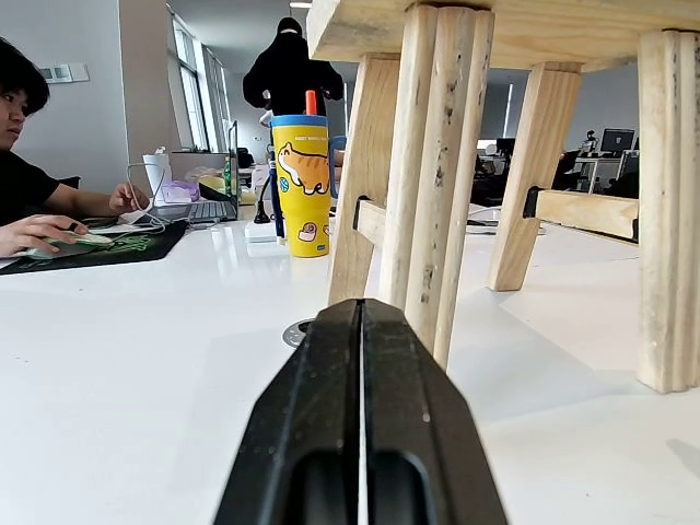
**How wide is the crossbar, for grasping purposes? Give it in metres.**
0.025 meters

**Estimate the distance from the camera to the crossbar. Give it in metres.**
0.244 meters

